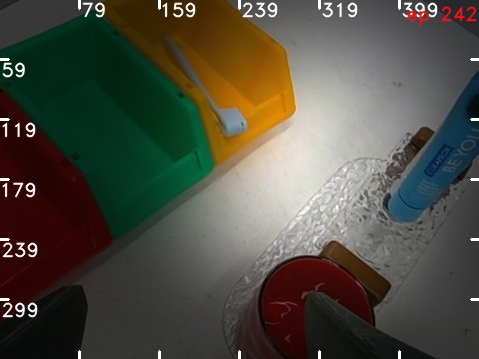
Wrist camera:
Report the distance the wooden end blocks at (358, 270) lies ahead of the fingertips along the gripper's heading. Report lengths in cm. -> ~14.1 cm
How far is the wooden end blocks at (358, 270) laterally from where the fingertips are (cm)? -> 11.9 cm to the right
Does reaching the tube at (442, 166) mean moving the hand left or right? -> right
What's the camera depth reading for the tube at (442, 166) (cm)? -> ~35.4 cm
